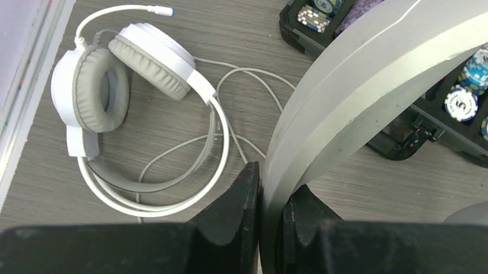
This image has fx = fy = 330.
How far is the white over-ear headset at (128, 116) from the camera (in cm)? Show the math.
True size ≈ 17.4 cm
Opposite edges: (68, 148), (203, 77)
Size in the image = √((203 − 68)² + (148 − 77)²) = 153 px
Distance from the camera = focal length × true size ÷ size in the image = 330 × 17.4 ÷ 153 = 37.5 cm
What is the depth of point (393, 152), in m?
0.411
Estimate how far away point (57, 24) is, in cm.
46.5
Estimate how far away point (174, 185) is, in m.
0.423
